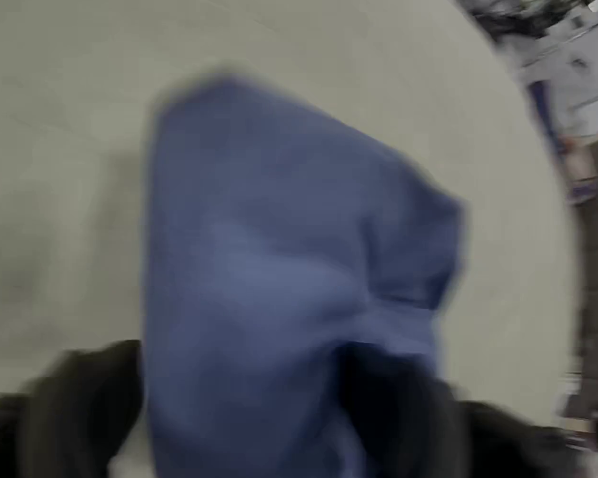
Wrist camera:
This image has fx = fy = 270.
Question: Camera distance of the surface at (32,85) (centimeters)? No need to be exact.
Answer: Its depth is about 9cm.

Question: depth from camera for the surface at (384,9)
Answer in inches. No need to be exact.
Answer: 11in, roughly.

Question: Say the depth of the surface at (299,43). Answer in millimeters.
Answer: That's 185mm.

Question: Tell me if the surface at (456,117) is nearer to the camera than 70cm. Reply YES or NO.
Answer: YES

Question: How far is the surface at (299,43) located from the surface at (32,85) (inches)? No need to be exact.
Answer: The distance is about 8in.

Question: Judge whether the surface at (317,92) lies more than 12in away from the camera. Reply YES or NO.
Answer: NO

